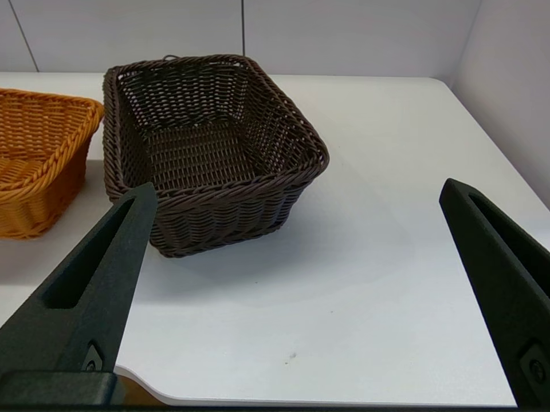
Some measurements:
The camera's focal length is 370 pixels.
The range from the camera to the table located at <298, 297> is 12.8in.
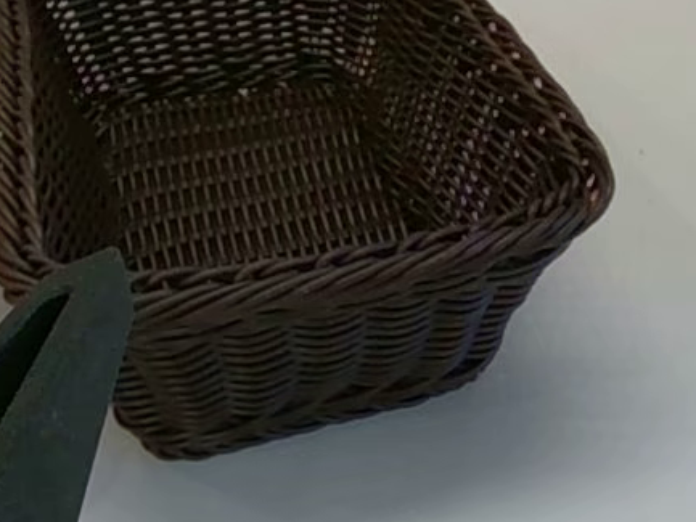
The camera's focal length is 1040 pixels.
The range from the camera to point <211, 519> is 13.5in.
